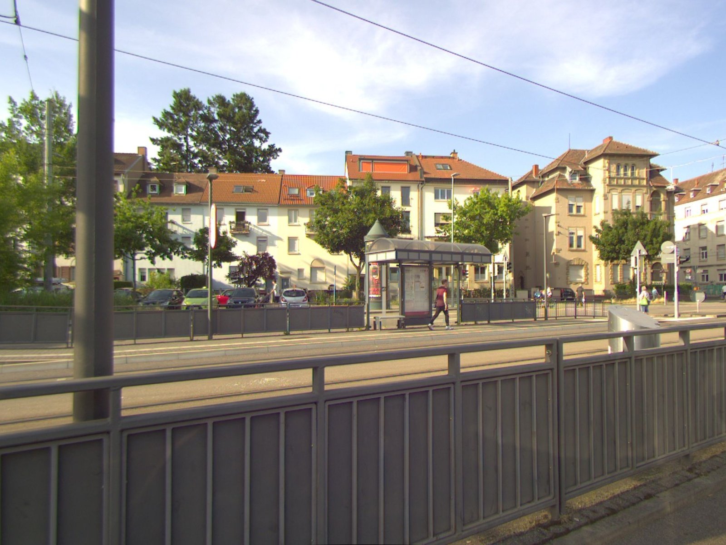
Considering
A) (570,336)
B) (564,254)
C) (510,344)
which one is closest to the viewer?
(510,344)

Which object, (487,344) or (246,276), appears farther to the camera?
(246,276)

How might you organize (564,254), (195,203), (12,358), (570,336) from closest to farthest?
1. (12,358)
2. (570,336)
3. (195,203)
4. (564,254)

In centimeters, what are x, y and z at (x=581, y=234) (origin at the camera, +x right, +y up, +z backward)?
(2539, 422, -5168)

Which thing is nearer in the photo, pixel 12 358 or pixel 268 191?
pixel 12 358

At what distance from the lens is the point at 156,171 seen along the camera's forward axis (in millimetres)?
50919

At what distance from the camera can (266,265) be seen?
42.1m

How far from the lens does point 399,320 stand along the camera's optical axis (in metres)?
16.0

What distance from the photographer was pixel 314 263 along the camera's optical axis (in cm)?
4864

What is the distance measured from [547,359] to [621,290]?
141ft

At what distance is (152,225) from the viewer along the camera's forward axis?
23.5m

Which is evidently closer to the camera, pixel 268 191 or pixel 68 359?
pixel 68 359

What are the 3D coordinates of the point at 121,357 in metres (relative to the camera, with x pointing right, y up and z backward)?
(-4.94, -1.68, -9.18)

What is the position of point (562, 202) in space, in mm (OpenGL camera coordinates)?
(23102, 7793, -51521)

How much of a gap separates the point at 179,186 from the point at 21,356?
140ft

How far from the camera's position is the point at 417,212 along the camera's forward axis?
49.6m

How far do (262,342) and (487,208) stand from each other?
96.6ft

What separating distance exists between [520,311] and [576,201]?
125ft

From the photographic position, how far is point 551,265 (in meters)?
51.5

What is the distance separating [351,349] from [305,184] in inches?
1592

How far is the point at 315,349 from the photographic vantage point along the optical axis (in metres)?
11.0

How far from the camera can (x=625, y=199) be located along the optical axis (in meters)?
41.7

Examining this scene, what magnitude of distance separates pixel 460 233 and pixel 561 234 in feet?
61.3
